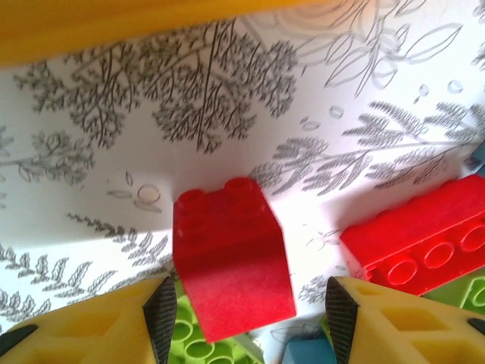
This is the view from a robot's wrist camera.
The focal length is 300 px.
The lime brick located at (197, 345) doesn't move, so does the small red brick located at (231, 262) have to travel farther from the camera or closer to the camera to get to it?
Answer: Farther.
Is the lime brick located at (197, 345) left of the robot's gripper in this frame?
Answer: Yep.
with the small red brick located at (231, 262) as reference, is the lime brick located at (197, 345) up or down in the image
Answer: Down.
